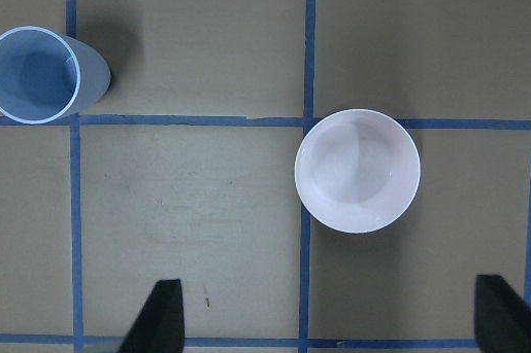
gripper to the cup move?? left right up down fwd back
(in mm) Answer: 253 millimetres to the left, then 64 millimetres up, then 317 millimetres forward
